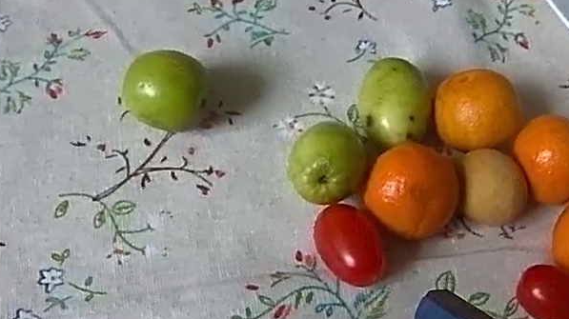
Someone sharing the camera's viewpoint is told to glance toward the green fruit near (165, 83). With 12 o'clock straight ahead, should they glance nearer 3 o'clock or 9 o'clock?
9 o'clock
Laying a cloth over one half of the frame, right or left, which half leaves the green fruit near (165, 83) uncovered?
right
